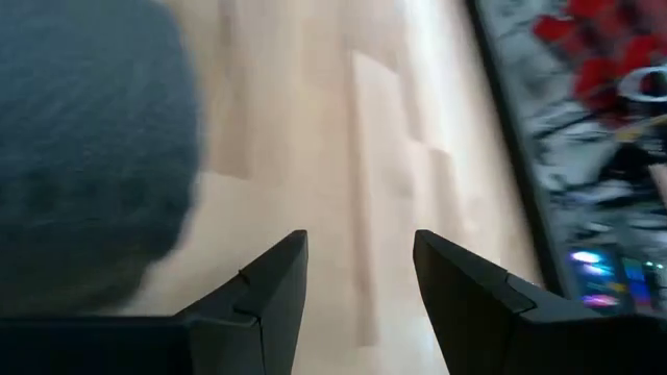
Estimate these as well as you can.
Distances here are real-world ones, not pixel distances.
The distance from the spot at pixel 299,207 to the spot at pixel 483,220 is 6 inches.
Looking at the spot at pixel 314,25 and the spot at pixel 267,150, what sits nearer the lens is the spot at pixel 267,150.
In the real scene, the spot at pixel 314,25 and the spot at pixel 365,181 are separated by 4 inches, point to point.
